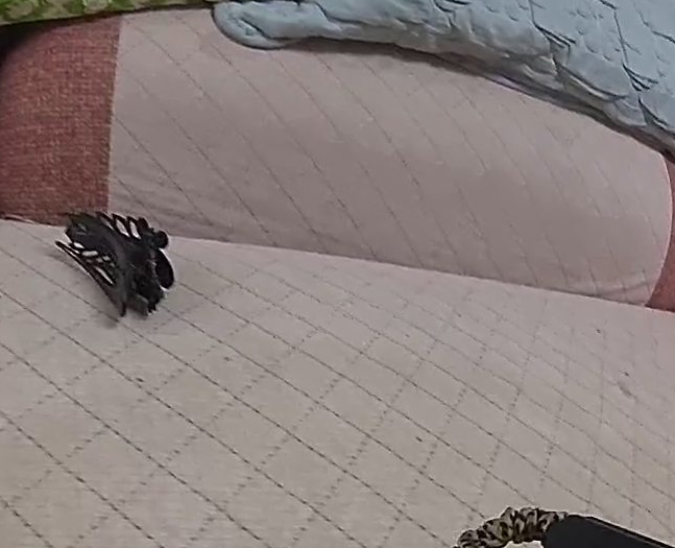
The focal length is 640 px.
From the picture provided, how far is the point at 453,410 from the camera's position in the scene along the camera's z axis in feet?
1.281

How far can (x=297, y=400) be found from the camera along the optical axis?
1.146 feet

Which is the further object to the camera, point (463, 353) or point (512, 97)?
point (512, 97)

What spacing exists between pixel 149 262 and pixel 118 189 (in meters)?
0.156

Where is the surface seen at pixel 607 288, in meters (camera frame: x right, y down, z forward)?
(0.316, 0.001, 0.707)

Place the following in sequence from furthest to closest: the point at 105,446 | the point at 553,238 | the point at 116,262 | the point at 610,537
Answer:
1. the point at 553,238
2. the point at 116,262
3. the point at 105,446
4. the point at 610,537

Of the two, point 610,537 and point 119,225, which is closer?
point 610,537

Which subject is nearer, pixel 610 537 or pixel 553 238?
pixel 610 537

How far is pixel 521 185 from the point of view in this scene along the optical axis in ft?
2.056

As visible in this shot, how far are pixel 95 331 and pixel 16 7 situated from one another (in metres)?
0.290

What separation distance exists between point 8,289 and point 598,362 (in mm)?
471

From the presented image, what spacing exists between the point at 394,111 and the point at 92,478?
1.384ft

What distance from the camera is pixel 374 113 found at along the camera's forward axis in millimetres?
557

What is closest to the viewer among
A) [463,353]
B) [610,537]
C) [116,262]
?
[610,537]

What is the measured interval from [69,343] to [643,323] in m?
0.596

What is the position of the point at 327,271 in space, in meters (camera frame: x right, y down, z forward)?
(-0.008, -0.002, 0.519)

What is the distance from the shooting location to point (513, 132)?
0.621 meters

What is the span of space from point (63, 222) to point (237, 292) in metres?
0.173

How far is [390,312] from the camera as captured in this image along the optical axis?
0.480 meters

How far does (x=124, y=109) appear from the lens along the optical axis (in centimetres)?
48.2

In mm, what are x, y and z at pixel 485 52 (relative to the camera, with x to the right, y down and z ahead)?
(149, -219, 592)

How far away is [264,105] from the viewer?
0.519 metres

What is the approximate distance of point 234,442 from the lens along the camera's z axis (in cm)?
30.4
